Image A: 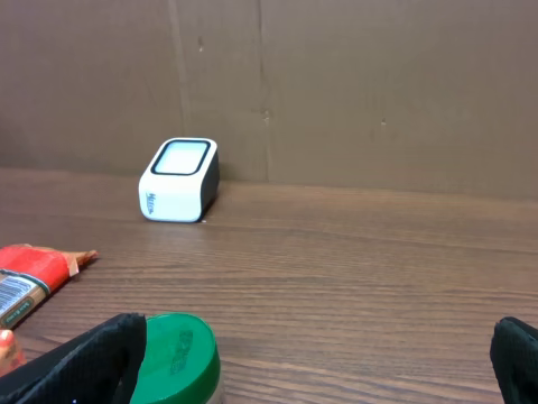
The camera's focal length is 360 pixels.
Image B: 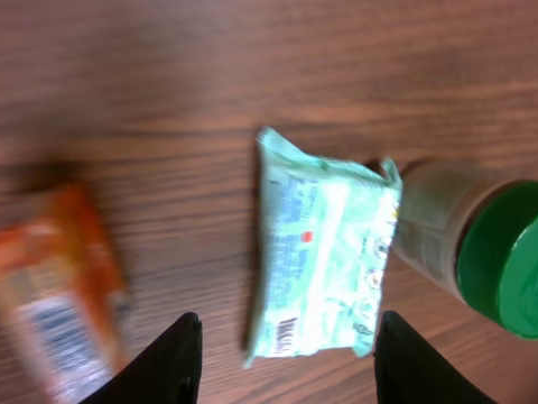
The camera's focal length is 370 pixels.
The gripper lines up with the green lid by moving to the right.
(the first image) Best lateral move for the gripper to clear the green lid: right.
